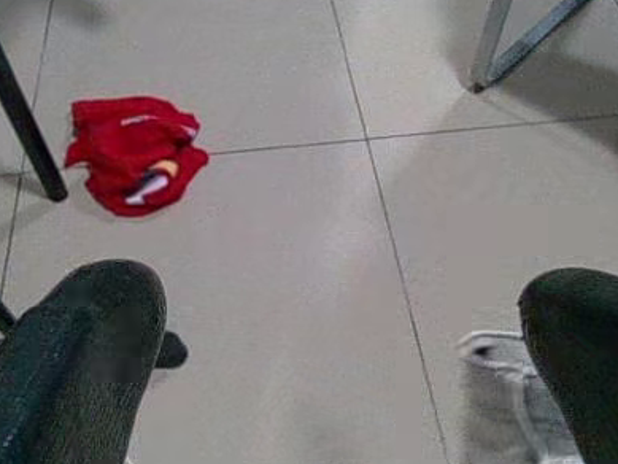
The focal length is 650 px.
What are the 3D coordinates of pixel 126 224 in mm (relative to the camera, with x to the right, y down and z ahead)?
(-269, -10, 946)

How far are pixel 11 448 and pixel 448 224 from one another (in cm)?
92.0

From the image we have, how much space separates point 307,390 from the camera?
812 millimetres

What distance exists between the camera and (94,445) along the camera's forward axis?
7.4 centimetres

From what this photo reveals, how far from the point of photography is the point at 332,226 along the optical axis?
3.106 feet

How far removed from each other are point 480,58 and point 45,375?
1.08 meters

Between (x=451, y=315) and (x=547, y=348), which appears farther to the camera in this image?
(x=451, y=315)

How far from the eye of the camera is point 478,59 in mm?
1062

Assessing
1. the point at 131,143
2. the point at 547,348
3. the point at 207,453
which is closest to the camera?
the point at 547,348

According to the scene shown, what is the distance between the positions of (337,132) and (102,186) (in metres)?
0.38

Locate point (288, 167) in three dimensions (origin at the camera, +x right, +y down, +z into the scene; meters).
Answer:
(-0.033, -0.099, 1.008)

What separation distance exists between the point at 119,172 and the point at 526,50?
72.4cm

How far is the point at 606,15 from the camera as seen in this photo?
48.15 inches

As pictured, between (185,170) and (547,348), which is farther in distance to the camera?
(185,170)

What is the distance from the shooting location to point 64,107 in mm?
1080

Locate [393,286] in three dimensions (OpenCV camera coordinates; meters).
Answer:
(0.115, 0.076, 0.892)

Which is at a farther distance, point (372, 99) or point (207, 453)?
point (372, 99)

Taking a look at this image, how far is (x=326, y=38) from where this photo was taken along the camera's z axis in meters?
1.18

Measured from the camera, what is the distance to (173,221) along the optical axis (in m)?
0.95

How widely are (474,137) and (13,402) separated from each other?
103.8 cm

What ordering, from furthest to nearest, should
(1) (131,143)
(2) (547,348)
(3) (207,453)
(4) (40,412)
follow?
(1) (131,143), (3) (207,453), (2) (547,348), (4) (40,412)

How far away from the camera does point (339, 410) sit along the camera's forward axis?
2.614 ft

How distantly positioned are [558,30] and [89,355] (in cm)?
128.3
